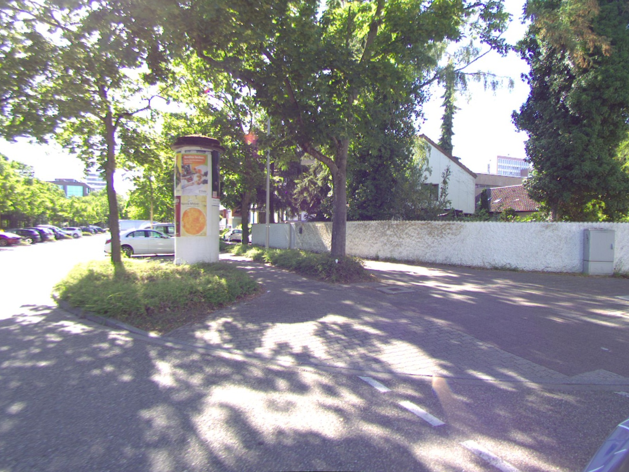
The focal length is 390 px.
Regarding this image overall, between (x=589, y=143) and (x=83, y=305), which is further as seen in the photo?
(x=589, y=143)

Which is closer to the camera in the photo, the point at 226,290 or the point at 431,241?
the point at 226,290

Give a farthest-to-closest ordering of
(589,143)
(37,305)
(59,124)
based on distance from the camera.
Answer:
(589,143) → (59,124) → (37,305)

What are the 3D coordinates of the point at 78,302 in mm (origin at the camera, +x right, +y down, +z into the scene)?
(-4191, 1128, 6980)

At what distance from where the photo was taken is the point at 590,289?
9278 millimetres

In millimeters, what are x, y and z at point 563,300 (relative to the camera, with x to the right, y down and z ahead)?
(5083, 1261, 7936)

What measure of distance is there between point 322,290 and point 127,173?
18.4m

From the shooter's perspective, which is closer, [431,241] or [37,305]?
[37,305]

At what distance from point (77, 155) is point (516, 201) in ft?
115

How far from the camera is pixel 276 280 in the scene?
33.2 ft

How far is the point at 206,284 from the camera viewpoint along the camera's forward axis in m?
7.47

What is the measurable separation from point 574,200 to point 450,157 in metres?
16.6

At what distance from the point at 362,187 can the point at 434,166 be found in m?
15.4

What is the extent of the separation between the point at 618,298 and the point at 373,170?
34.9ft

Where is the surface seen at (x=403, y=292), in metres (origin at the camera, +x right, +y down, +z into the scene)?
(1.94, 1.19, 8.50)

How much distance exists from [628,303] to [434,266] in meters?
5.92

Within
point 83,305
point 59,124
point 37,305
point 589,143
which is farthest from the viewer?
point 589,143

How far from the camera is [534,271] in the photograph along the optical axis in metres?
12.2

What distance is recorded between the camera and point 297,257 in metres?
12.3

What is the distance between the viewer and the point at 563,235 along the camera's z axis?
12.6 m

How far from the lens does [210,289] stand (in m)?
7.35

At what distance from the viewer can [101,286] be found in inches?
295

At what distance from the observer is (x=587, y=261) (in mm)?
12437
